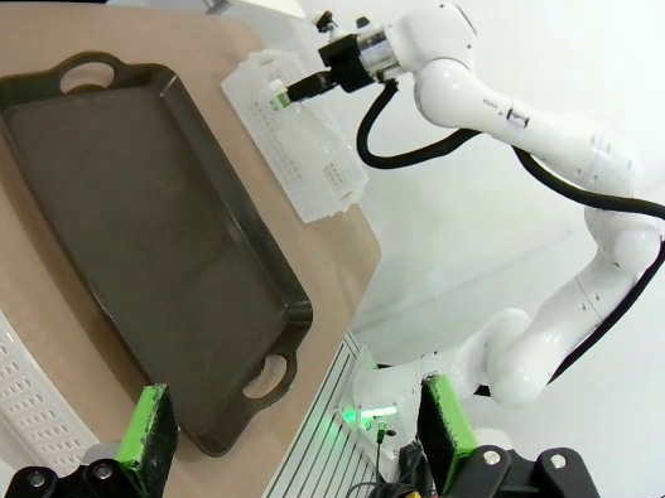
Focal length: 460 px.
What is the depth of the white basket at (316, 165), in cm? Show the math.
Real size ~ 27.9 cm
Opposite edges: (250, 56), (343, 210)
Size in pixels = sqrt((343 - 250)**2 + (210 - 56)**2) = 180 px
Depth = focal length * real size / size in pixels = 460 * 27.9 / 180 = 71.3 cm
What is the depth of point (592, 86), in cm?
108.8
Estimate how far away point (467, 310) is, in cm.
156.0
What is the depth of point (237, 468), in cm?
42.4
